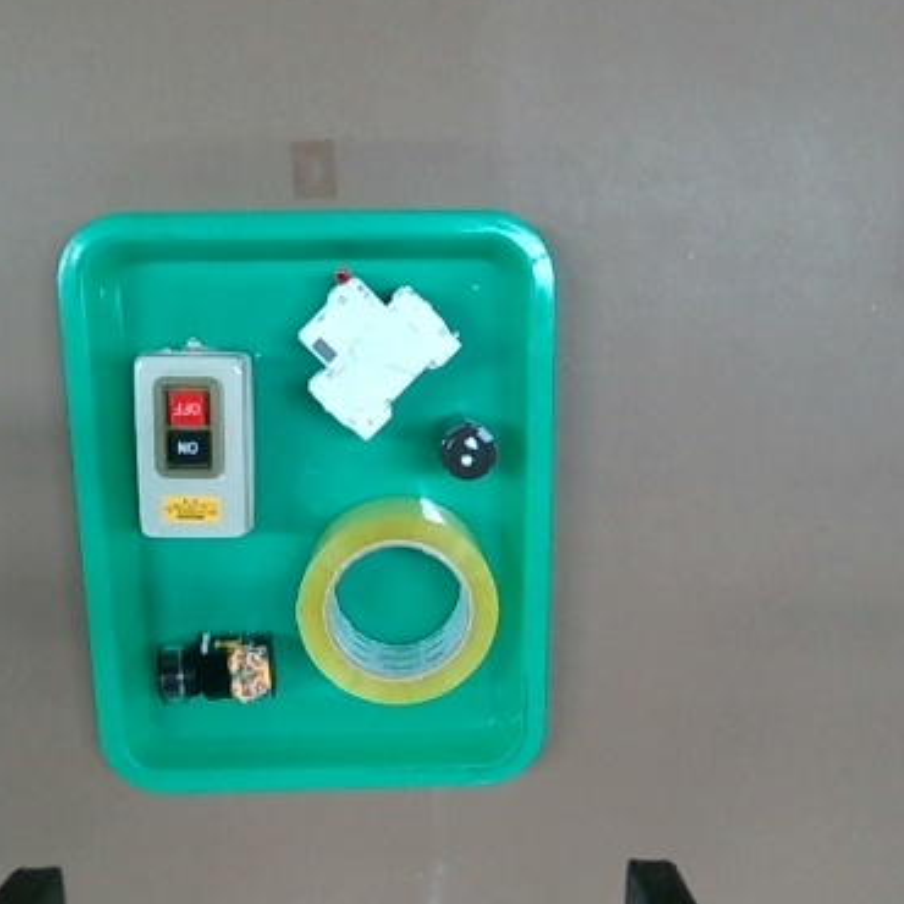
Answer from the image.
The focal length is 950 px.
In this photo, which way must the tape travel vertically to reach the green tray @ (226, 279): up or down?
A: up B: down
A
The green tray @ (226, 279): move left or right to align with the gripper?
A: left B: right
B
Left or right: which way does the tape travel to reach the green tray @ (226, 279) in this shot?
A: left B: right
A
